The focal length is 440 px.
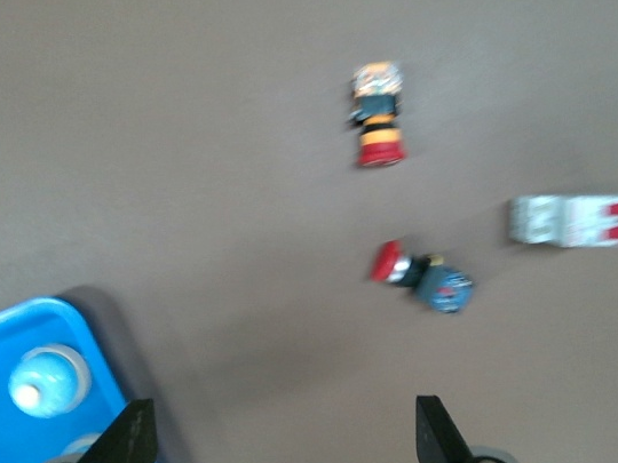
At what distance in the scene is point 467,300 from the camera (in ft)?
1.193

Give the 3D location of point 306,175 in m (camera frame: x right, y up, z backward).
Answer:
(-0.002, 0.049, -0.387)

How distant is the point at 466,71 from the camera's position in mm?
370

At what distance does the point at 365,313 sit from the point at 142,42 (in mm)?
305

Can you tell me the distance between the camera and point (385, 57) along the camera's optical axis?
373mm

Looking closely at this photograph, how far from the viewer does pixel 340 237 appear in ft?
1.284

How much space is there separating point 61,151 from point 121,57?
9.9 cm

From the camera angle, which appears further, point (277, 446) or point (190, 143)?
point (277, 446)

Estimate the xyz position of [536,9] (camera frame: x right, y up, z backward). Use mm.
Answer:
(186, 182, -362)

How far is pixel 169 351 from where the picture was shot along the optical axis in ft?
1.348

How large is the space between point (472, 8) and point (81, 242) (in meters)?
0.394

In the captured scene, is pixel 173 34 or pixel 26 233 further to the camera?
pixel 26 233

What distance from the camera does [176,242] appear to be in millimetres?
400

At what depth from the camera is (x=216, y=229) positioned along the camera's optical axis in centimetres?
39.6

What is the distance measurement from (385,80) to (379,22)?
0.058 metres

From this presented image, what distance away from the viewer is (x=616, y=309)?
383mm

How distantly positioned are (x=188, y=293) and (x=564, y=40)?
0.387 m

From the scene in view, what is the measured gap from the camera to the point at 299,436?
41.3 cm

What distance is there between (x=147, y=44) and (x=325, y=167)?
0.609 ft

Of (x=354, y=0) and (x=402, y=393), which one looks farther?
(x=402, y=393)

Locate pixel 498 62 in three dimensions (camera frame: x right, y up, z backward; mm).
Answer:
(157, 141, -368)
